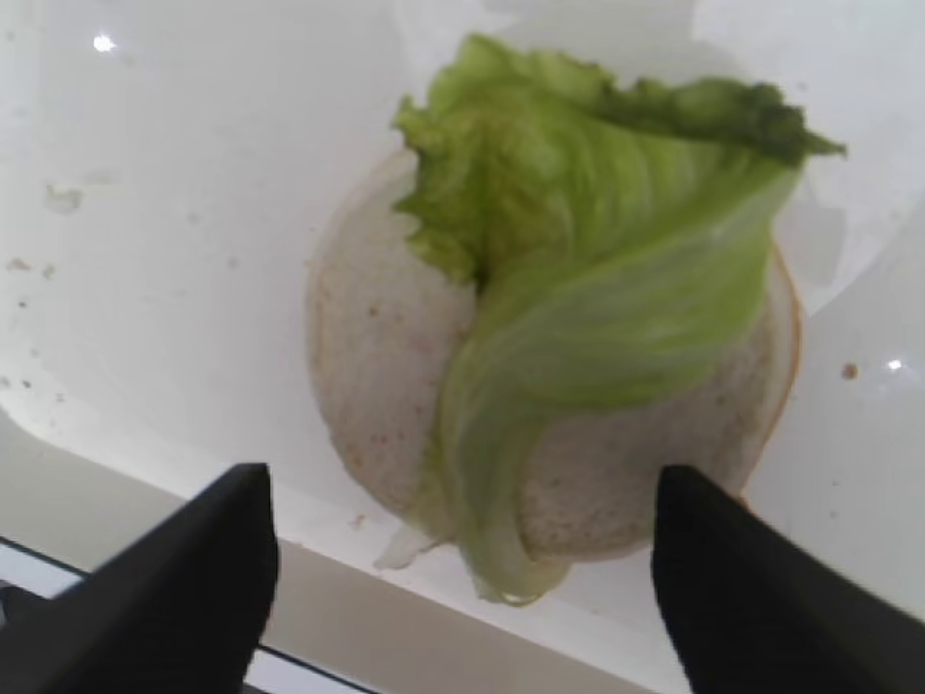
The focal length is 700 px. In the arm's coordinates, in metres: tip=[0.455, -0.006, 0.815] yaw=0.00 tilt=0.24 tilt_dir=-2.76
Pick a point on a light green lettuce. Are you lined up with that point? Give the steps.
Light green lettuce: at (607, 289)
Spot straight below the gripper: (477, 482)
Gap right in the image: about 0.019 m
Gap up in the image: about 0.043 m
Image right, in the arm's axes = (cos(yaw), sin(yaw)) = (cos(0.00), sin(0.00)) = (1.000, 0.000)
Image up, in the arm's axes = (-sin(yaw), cos(yaw)) = (0.000, 1.000)
Move = gap right * image right + gap up * image up = 0.019 * (1.000, 0.000) + 0.043 * (0.000, 1.000) = (0.019, 0.043) m
Target = tip + move = (0.455, -0.006) + (0.019, 0.043) = (0.474, 0.037) m
Length of the move = sqrt(0.019^2 + 0.043^2) = 0.047 m
Lined up (within 0.02 m)? 0.047 >= 0.02, so no
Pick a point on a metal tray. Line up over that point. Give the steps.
Metal tray: at (188, 219)
Spot straight below the gripper: (477, 482)
Gap right in the image: about -0.068 m
Gap up in the image: about 0.036 m
Image right, in the arm's axes = (cos(yaw), sin(yaw)) = (cos(0.00), sin(0.00)) = (1.000, 0.000)
Image up, in the arm's axes = (-sin(yaw), cos(yaw)) = (0.000, 1.000)
Move = gap right * image right + gap up * image up = -0.068 * (1.000, 0.000) + 0.036 * (0.000, 1.000) = (-0.068, 0.036) m
Target = tip + move = (0.455, -0.006) + (-0.068, 0.036) = (0.387, 0.030) m
Length of the move = sqrt((-0.068)^2 + 0.036^2) = 0.077 m
Lined up before moving (within 0.02 m)? 0.077 >= 0.02, so no
